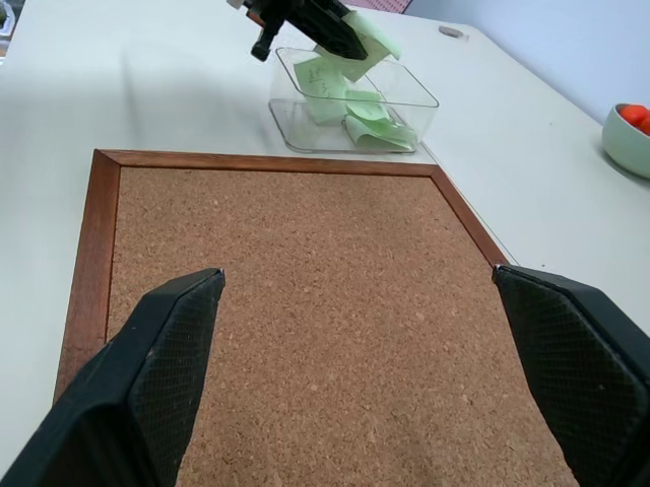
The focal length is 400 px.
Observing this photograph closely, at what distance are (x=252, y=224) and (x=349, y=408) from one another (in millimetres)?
133

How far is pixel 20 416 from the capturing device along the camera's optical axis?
0.162m

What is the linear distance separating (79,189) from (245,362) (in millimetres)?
163

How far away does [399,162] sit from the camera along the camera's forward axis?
0.370 m

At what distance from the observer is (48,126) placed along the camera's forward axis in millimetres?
295

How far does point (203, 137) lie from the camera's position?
334 millimetres

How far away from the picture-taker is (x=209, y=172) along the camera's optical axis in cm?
29.5

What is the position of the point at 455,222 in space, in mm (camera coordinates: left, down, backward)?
(-112, -17, -329)

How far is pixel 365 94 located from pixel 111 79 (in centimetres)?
24.3

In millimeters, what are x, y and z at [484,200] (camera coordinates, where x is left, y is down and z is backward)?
(-159, -42, -383)

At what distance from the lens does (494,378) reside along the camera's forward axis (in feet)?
0.751

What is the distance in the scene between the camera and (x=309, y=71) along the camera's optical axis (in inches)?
14.86

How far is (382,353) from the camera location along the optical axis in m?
0.223

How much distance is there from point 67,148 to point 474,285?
0.307 metres

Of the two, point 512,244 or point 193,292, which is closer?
point 193,292

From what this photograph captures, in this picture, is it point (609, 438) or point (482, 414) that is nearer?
point (609, 438)

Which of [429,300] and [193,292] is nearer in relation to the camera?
[193,292]
